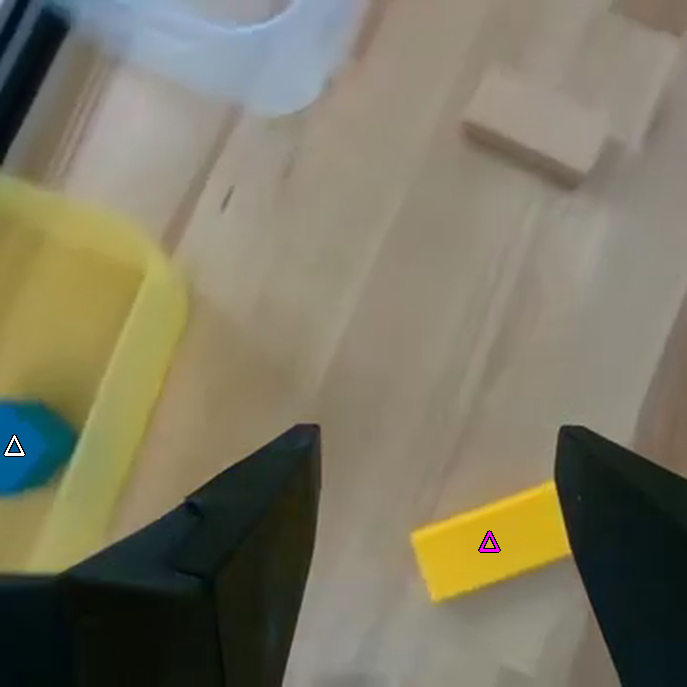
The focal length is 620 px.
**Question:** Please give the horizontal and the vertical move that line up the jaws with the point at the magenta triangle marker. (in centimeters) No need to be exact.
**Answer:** 3 cm right, then 11 cm down

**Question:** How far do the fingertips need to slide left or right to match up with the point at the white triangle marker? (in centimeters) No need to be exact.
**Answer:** 16 cm left

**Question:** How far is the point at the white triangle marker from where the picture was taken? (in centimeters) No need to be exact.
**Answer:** Approx. 25 cm

